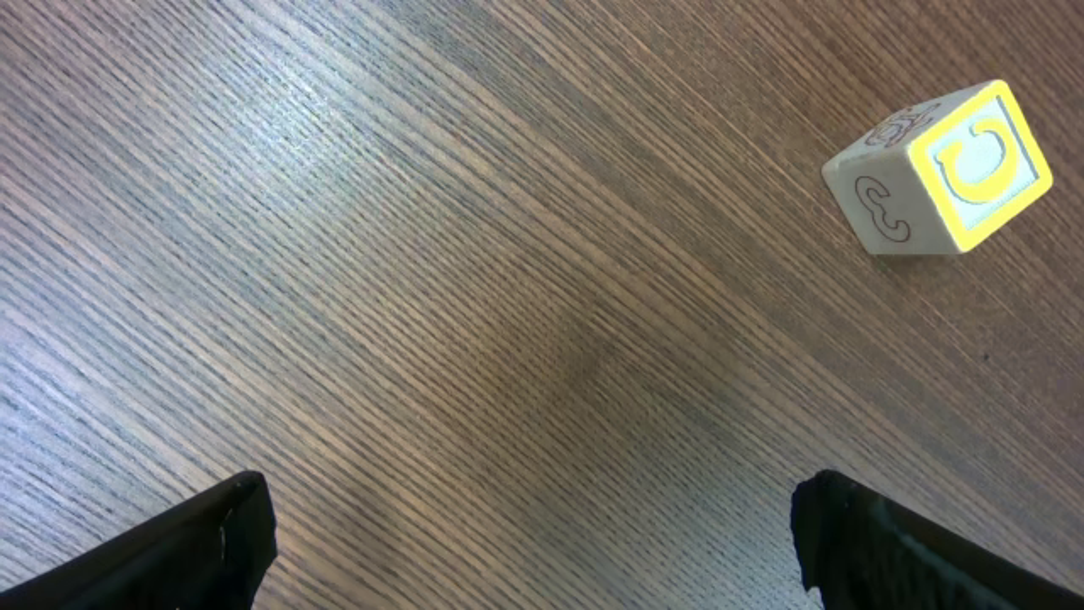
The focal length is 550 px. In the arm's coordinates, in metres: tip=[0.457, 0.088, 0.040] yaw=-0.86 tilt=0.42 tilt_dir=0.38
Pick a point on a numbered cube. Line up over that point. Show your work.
Numbered cube: pixel (942, 171)
Spot straight below the gripper: (511, 419)
Offset right in the picture ≈ 0.097 m
Offset up in the picture ≈ 0.064 m
Picture right, in the arm's axes = (cos(yaw), sin(yaw)) = (cos(-0.86), sin(-0.86)) = (0.652, -0.758)
Picture up, in the arm's axes = (-sin(yaw), cos(yaw)) = (0.758, 0.652)
Move = offset right × picture right + offset up × picture up = 0.097 × (0.652, -0.758) + 0.064 × (0.758, 0.652) = (0.112, -0.032) m
Goal = tip + move = (0.457, 0.088) + (0.112, -0.032) = (0.569, 0.056) m
Distance to move = √(0.112² + (-0.032)²) = 0.116 m
Lined up already (within 0.02 m)? 0.116 ≥ 0.02, so no
